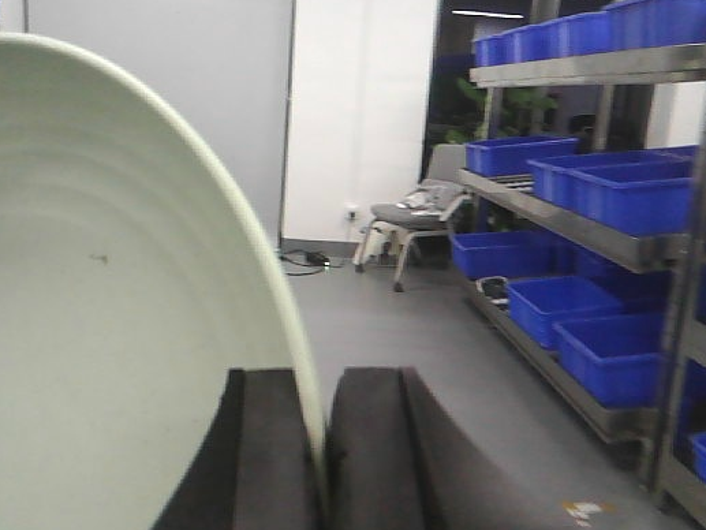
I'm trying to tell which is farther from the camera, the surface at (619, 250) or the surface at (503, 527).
the surface at (619, 250)

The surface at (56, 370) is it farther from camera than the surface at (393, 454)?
yep

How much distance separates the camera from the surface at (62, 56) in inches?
roughly 5.5 inches

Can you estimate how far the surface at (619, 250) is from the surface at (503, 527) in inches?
roughly 86.7 inches

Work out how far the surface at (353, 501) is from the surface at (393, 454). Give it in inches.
roughly 0.4 inches

